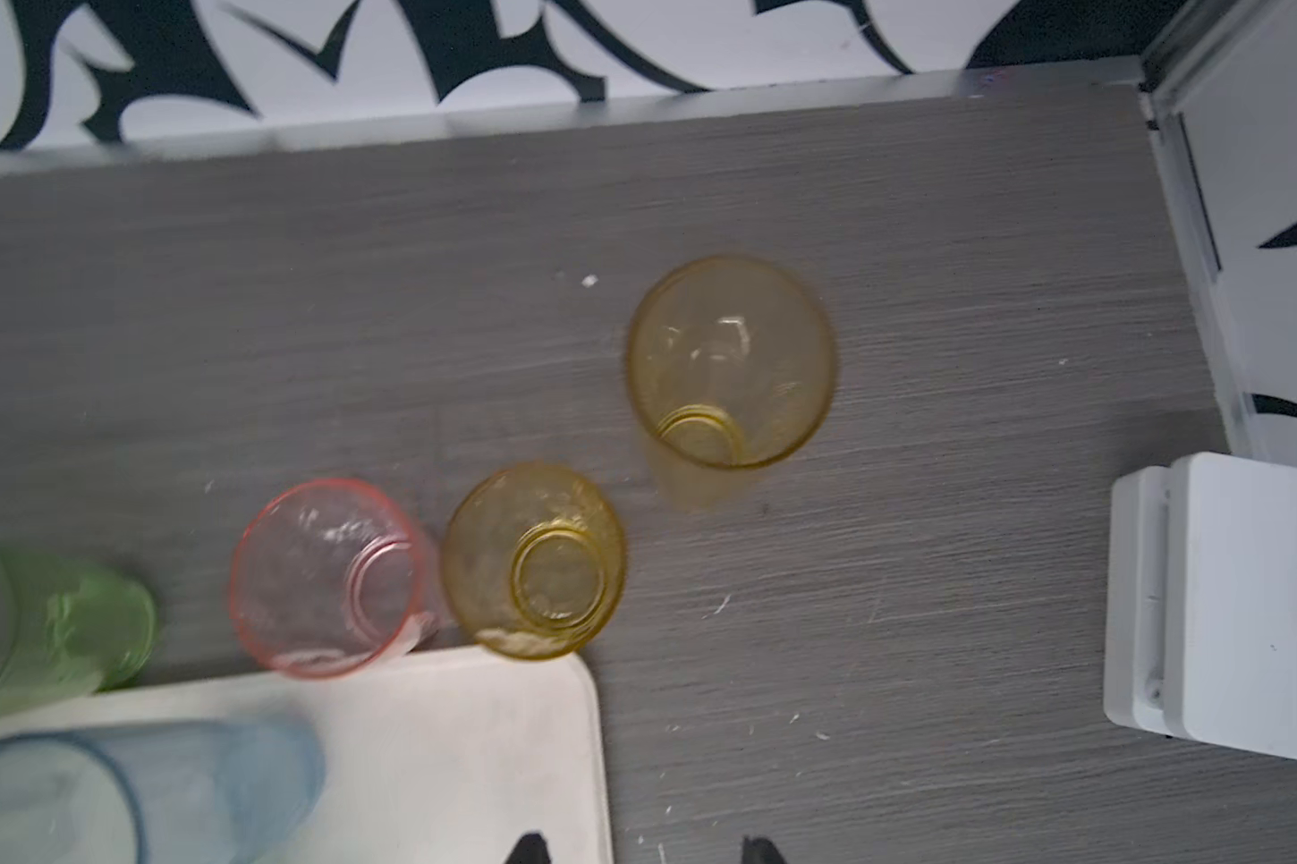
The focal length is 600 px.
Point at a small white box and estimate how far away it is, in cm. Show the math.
Pixel: (1212, 605)
Edge pixels: (1209, 743), (1216, 453)
Apparent size = √((1216 - 1209)² + (743 - 453)²) = 290 px
True size ≈ 14.1 cm
Distance from the camera = focal length · true size / apparent size = 600 · 14.1 / 290 = 29.2 cm
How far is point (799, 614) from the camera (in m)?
0.359
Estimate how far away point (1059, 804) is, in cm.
34.2
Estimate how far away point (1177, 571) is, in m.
0.321
